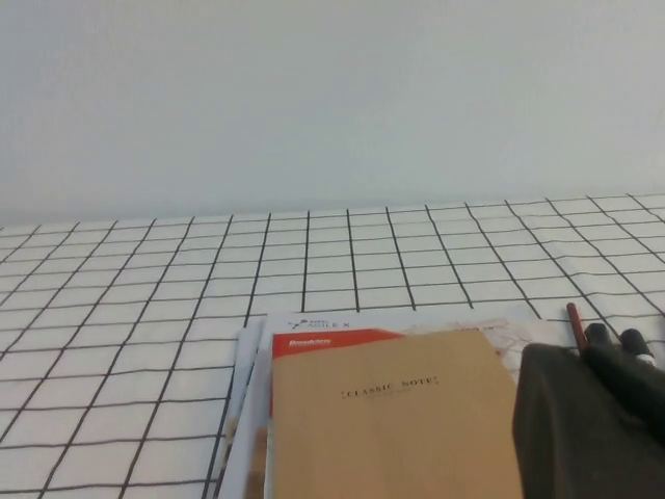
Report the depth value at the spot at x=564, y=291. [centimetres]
Roughly 54.5 centimetres from the viewpoint.
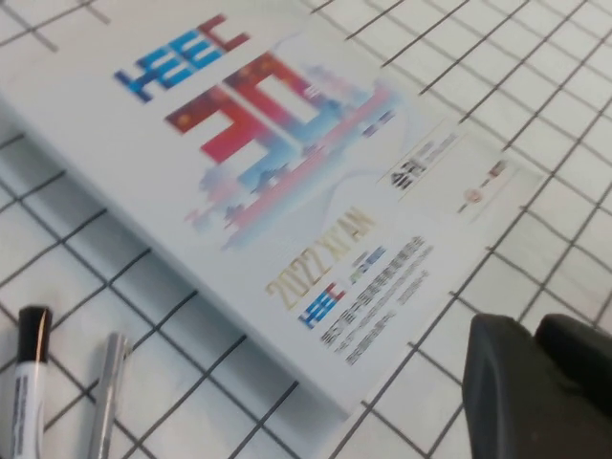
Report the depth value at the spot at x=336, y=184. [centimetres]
Roughly 35.8 centimetres from the viewpoint.
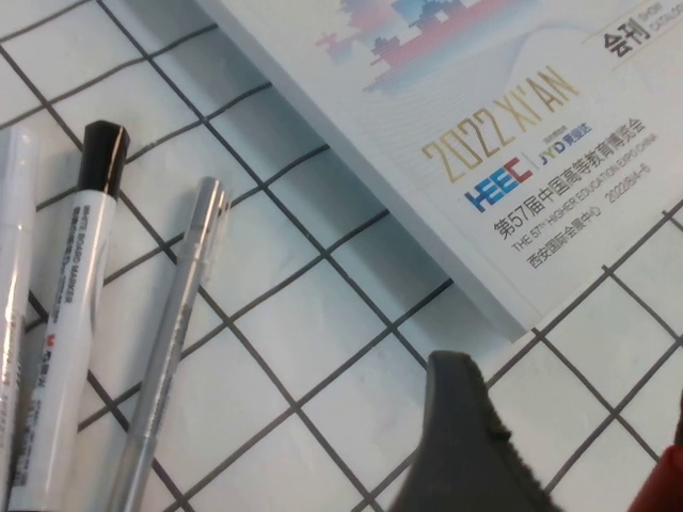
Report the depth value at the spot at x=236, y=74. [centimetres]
Roughly 28.4 centimetres from the viewpoint.
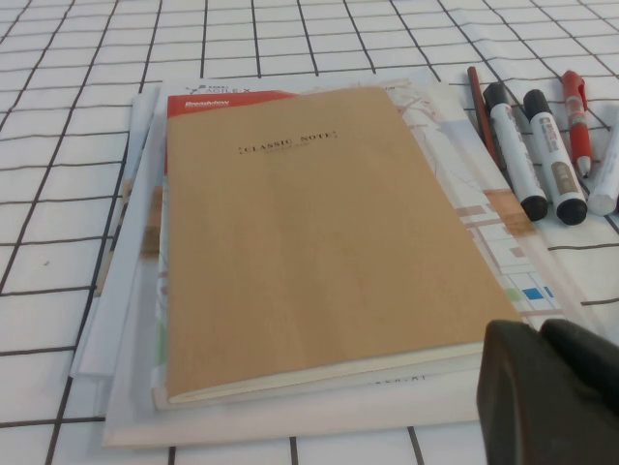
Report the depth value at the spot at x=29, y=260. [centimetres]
Roughly 32.3 centimetres from the viewpoint.
